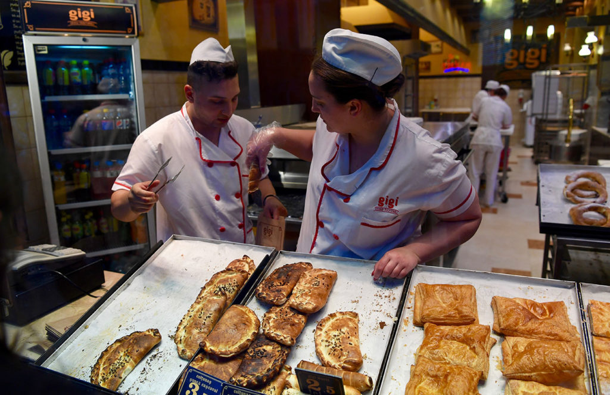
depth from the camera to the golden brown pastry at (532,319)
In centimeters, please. 124.0 cm
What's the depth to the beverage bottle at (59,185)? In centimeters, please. 306.7 cm
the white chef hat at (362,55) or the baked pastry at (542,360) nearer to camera the baked pastry
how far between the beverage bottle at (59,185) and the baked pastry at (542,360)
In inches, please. 104.3 in
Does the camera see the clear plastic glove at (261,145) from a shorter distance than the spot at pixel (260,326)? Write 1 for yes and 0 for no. 0
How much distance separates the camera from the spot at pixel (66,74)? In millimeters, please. 3011 mm
